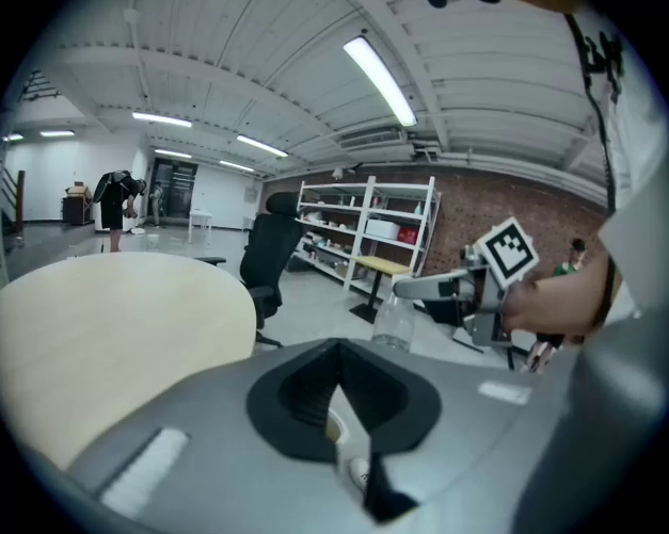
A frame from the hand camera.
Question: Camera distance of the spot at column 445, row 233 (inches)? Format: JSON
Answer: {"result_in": 86.4}

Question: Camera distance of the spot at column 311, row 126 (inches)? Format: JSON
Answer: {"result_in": 84.5}

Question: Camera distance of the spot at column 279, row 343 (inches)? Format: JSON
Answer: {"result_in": 43.3}

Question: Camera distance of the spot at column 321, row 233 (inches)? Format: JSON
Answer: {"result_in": 152.1}

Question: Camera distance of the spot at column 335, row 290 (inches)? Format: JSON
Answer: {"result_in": 100.8}

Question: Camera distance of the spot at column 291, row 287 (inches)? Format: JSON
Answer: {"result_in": 90.9}

